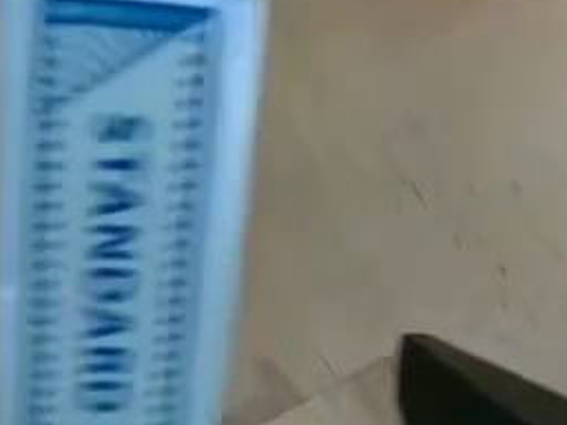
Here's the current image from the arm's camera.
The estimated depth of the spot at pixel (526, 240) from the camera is 130 mm.
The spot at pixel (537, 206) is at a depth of 129 mm.
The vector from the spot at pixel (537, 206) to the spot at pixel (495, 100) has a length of 20 mm.
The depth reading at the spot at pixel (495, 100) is 124 mm.
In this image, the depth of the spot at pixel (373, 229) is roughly 125 mm.
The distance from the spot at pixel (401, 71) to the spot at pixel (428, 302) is 39 mm.
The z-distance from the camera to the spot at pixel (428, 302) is 130 mm.
